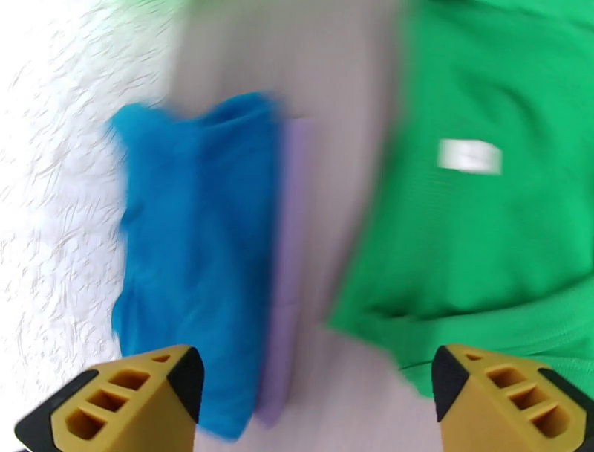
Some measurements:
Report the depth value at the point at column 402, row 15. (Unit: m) 0.153 meters
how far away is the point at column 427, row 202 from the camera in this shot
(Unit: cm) 14.7 centimeters
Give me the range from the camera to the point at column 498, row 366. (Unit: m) 0.067 meters
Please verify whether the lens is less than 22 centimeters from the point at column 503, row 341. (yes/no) Yes
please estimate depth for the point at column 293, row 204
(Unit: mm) 197 millimeters
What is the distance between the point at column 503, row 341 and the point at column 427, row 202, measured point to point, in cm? 8.1 centimeters
